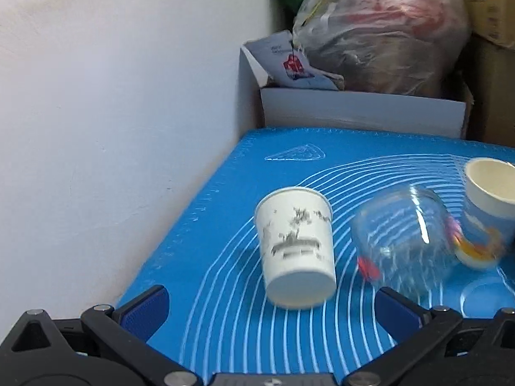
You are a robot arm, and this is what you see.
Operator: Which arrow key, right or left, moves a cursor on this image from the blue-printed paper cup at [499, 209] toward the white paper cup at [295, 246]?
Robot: left
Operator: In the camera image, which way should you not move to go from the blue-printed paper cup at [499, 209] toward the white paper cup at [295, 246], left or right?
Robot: right
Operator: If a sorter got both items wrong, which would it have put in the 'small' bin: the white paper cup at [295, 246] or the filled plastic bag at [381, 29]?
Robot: the filled plastic bag
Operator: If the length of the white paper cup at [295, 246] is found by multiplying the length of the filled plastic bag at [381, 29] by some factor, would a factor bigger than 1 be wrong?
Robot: yes
